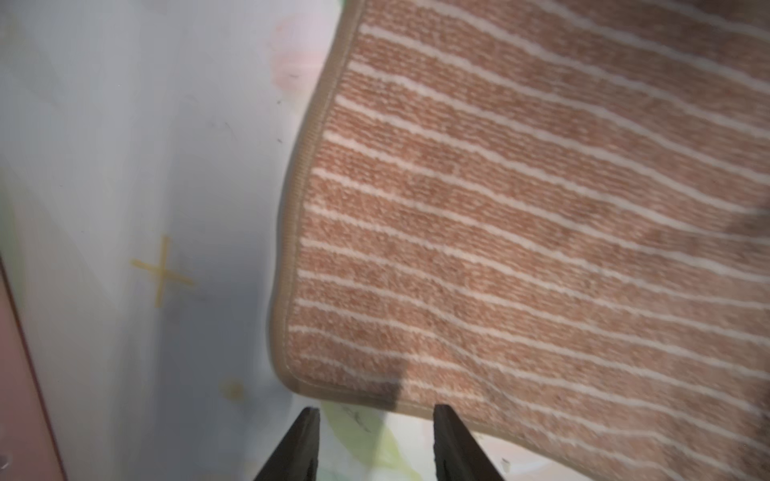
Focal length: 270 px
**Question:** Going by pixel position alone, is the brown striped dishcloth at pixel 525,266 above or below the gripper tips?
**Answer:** above

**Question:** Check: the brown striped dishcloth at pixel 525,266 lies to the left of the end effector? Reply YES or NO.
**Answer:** NO

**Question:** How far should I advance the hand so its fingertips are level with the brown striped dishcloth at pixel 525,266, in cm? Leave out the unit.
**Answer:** 3.5

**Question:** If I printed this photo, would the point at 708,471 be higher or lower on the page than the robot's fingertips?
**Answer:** lower

